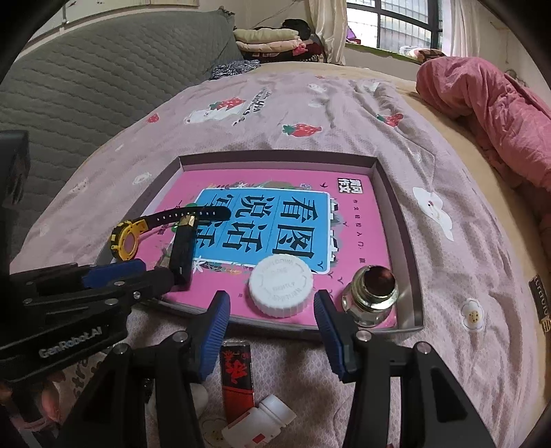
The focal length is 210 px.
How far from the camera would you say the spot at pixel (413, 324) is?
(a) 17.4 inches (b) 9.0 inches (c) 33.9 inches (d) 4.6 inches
d
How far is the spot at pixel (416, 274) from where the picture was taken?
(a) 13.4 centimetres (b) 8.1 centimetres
a
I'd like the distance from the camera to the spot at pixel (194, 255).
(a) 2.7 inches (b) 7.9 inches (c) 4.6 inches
b
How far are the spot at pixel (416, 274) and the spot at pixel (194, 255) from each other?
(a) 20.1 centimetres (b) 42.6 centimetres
a
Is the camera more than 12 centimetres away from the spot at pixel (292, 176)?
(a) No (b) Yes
b
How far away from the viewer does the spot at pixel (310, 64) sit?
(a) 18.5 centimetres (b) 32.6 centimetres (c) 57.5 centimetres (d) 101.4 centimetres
d
